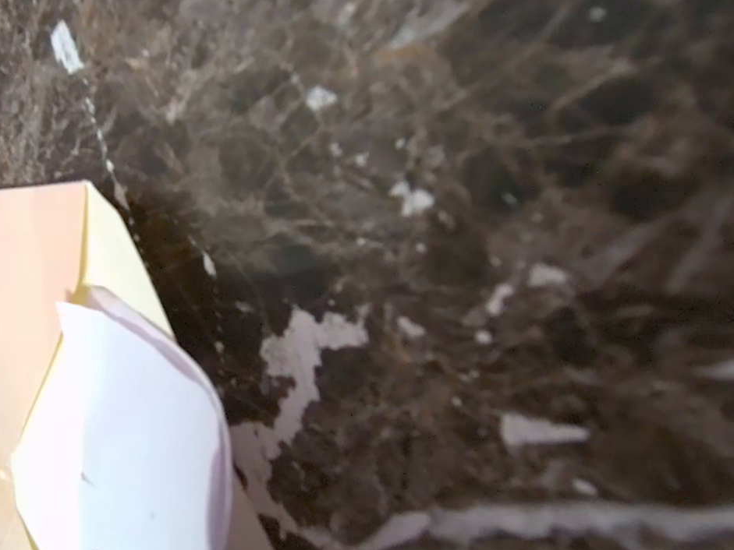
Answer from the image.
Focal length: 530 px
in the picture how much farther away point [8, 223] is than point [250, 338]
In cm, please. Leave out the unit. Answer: 2.0
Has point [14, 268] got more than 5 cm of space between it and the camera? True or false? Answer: True.
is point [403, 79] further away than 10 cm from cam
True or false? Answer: False.
